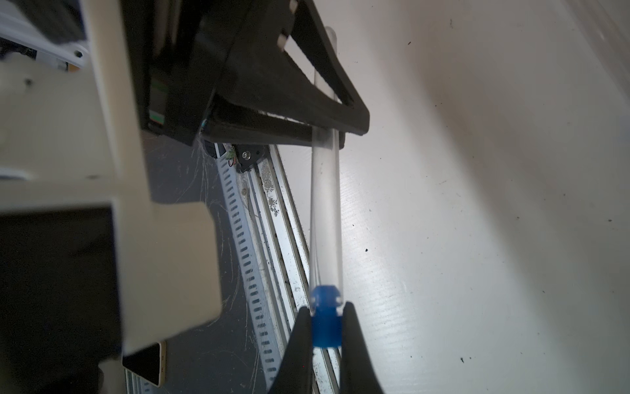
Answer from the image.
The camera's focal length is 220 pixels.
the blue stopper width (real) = 0.012 meters
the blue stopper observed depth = 0.088 meters
